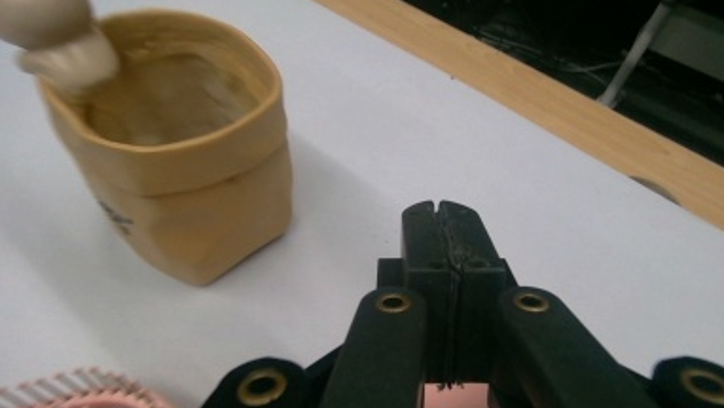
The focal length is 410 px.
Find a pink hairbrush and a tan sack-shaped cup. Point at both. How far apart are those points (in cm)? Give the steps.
Pink hairbrush: at (84, 403), depth ≈ 13.4 cm
Tan sack-shaped cup: at (194, 196), depth ≈ 13.0 cm
Difference across the image ≈ 7.7 cm
Depth difference = 13.4 - 13.0 = 0.4 cm
Total distance = √(difference across the image² + depth difference²) = √(7.7² + 0.4²) = 7.7 cm
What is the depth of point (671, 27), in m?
1.249
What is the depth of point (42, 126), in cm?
21.1
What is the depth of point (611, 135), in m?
0.306
